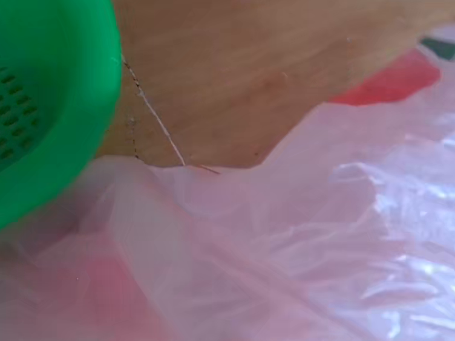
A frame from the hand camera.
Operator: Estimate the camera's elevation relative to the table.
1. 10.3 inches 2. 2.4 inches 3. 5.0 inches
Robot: 1.
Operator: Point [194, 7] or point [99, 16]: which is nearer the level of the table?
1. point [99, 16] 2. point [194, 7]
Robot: 2.
